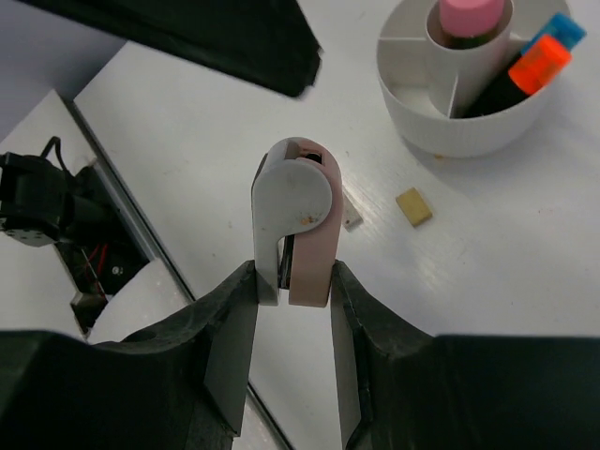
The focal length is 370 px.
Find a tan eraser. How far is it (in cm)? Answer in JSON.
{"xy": [411, 202], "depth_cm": 36.1}
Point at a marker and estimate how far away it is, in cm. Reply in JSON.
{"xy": [548, 56], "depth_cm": 25.4}
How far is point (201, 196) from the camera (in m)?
0.465
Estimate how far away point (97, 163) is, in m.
0.535
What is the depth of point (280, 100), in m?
0.460
